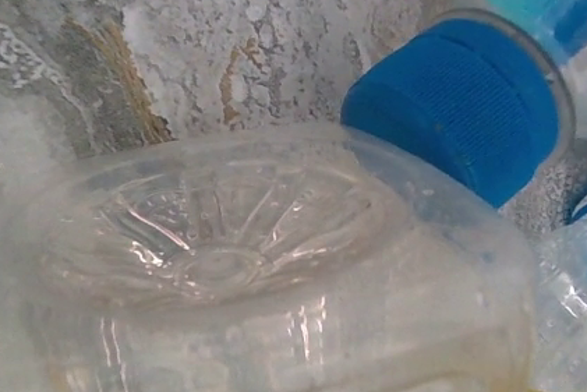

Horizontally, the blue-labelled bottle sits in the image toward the right.
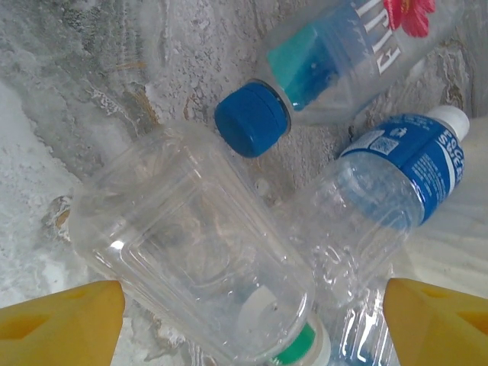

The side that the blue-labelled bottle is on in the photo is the right.
